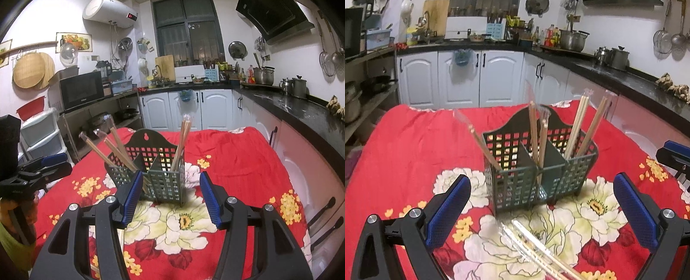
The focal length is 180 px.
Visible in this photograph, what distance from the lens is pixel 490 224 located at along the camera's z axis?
0.843ft

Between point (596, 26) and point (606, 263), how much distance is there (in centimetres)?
174.4

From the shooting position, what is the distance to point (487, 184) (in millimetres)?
302

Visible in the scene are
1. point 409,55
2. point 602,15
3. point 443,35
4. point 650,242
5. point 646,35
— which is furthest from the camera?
point 443,35

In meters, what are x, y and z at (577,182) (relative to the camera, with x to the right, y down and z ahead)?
(0.111, 0.081, 0.310)

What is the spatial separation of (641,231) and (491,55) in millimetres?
1669

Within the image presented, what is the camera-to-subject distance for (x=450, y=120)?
0.514m

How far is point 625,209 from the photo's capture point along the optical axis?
0.085 metres

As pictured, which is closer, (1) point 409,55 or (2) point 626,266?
(2) point 626,266

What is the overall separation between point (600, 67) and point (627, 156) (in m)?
0.654

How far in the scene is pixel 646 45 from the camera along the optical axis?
82.5 cm

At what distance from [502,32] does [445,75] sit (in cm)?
90.2

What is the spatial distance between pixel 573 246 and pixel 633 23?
1422 millimetres

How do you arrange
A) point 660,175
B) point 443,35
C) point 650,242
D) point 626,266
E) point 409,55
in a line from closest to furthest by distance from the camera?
1. point 650,242
2. point 626,266
3. point 660,175
4. point 409,55
5. point 443,35

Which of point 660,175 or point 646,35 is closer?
point 660,175

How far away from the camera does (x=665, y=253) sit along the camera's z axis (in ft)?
0.125

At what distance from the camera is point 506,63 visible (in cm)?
156.3

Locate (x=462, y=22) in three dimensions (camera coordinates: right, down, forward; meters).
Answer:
(-0.693, -1.355, 1.654)

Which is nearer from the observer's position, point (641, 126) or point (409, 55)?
point (641, 126)

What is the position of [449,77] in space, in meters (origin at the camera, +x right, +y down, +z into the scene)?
(-0.653, -0.574, 1.491)

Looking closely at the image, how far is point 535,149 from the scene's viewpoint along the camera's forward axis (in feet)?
0.747

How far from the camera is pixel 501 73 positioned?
5.269ft

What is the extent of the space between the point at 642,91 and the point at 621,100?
98 millimetres
